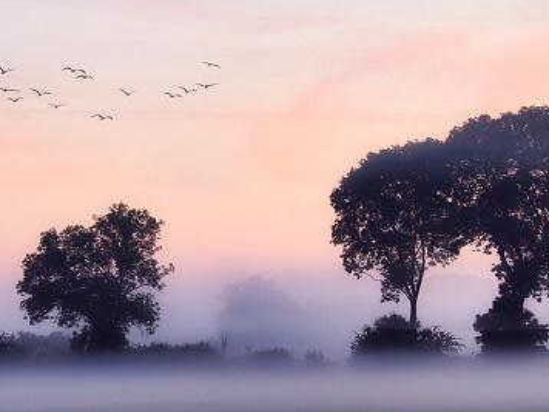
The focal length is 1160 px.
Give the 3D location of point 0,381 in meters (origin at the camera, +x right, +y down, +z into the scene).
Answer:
(-17.59, 11.30, 75.30)

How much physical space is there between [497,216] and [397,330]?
10.2 m

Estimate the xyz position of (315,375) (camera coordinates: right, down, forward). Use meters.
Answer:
(2.58, 10.69, 73.50)

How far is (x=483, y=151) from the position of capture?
78.6 meters

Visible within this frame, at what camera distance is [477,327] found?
7644 cm

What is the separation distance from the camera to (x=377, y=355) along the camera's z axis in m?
76.3

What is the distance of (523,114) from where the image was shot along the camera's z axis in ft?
255

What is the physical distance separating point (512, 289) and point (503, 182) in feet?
22.8

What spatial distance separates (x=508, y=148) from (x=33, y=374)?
114 ft

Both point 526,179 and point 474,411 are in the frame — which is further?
point 526,179

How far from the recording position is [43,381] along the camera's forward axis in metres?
73.2

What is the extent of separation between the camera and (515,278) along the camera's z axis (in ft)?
247

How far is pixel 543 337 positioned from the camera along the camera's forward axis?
7444 cm

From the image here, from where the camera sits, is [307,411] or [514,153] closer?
[307,411]

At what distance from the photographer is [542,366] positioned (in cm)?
6868

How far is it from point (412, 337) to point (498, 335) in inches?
224

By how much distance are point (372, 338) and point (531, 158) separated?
1602cm

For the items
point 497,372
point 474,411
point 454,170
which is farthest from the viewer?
point 454,170

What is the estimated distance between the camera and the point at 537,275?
2935 inches

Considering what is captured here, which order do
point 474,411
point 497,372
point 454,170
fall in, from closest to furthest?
point 474,411 < point 497,372 < point 454,170

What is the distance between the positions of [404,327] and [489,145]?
13.6 metres

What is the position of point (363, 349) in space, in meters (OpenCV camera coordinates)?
(5.97, 9.64, 78.29)

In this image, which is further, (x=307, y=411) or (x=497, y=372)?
(x=497, y=372)
